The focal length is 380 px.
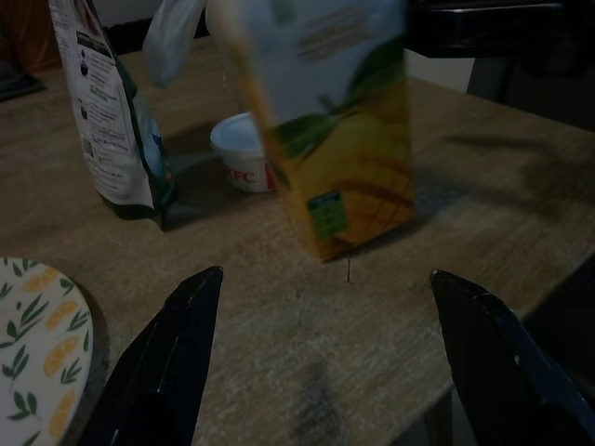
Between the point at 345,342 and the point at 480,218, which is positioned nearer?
the point at 345,342

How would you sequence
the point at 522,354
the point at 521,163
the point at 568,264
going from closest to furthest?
the point at 522,354 → the point at 568,264 → the point at 521,163

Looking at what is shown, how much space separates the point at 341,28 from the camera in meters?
0.17

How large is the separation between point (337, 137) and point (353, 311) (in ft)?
0.33

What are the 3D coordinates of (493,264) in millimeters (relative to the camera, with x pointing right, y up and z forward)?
(124, -27, 244)

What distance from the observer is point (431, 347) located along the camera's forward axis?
20.1 centimetres

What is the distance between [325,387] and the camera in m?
0.19

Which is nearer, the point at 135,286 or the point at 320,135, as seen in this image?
the point at 320,135

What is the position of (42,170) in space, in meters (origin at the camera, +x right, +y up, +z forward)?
(-0.260, 0.052, 0.378)

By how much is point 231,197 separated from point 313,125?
5.80 inches

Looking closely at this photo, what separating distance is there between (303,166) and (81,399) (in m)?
0.16

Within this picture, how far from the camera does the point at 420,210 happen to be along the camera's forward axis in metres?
0.29

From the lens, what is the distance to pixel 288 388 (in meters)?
0.19

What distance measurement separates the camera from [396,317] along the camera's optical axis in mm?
217

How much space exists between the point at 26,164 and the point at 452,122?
1.476 ft

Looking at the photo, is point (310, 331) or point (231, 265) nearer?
point (310, 331)

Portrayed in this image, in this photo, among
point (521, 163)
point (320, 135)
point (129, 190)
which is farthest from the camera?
point (521, 163)

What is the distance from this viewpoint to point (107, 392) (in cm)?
6.5

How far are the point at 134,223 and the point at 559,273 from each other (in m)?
0.30

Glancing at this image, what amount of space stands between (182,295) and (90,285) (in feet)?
0.65

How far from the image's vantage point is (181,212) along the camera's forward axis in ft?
1.01

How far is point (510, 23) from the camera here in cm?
15.5

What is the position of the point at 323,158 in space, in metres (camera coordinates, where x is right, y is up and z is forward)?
(0.012, 0.035, 0.205)
